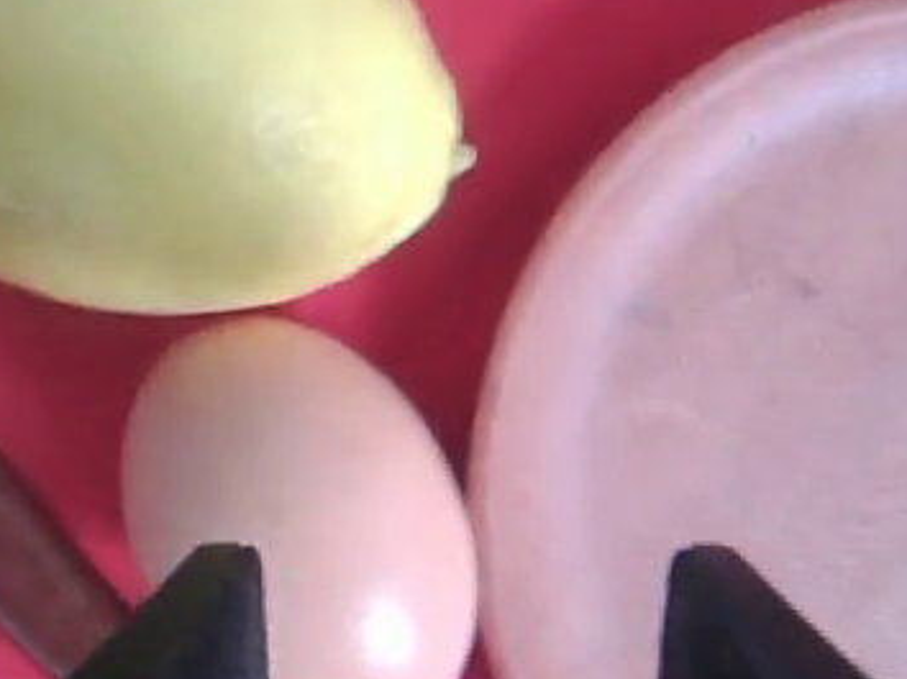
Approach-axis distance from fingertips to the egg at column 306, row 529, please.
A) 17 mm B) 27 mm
B) 27 mm
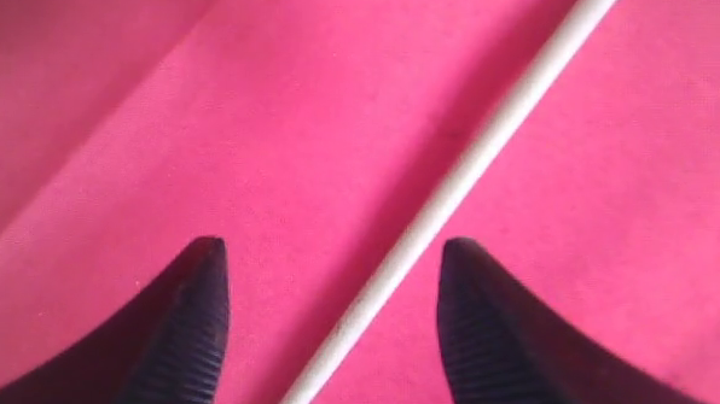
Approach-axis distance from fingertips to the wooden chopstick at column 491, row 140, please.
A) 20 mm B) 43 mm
B) 43 mm
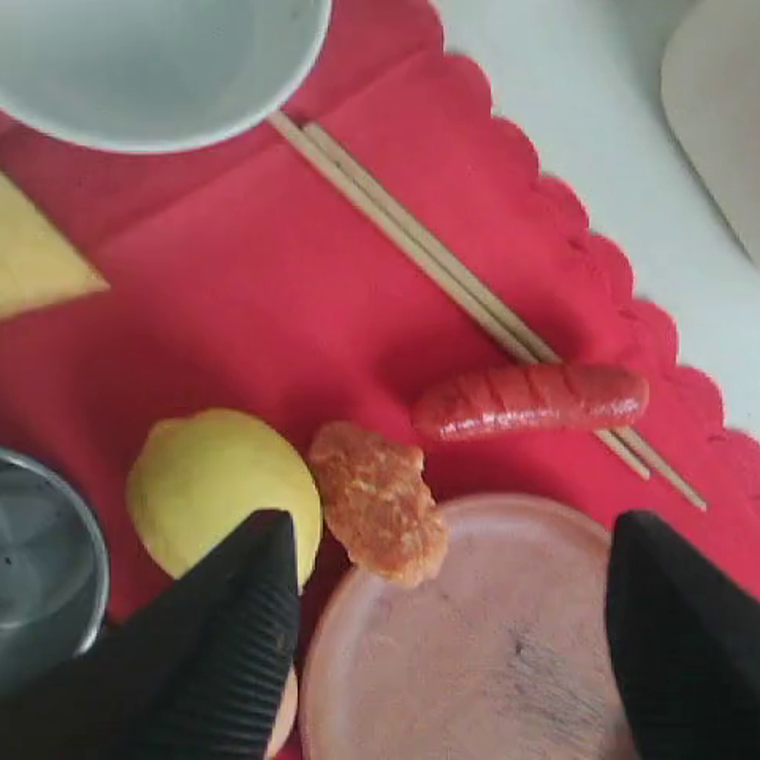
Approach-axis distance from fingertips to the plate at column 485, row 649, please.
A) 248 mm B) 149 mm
B) 149 mm
